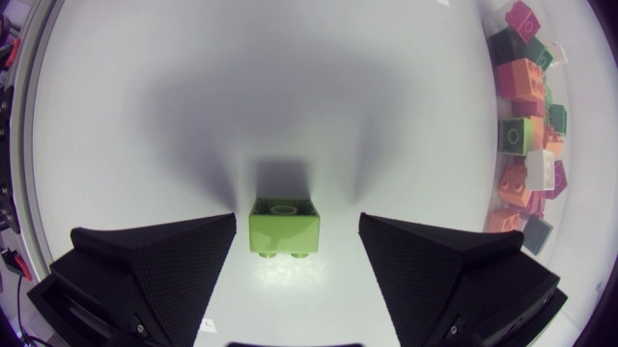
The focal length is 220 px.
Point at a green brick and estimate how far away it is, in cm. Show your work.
Location: (285, 226)
Endpoints: (248, 226), (318, 228)
Apparent span = √((318 − 248)² + (228 − 226)²) = 70 px
Real span ≈ 3.1 cm
Depth = focal length × real span / apparent span = 220 × 3.1 / 70 = 9.7 cm
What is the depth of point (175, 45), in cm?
10.8
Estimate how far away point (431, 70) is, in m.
0.125
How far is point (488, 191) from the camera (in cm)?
14.1
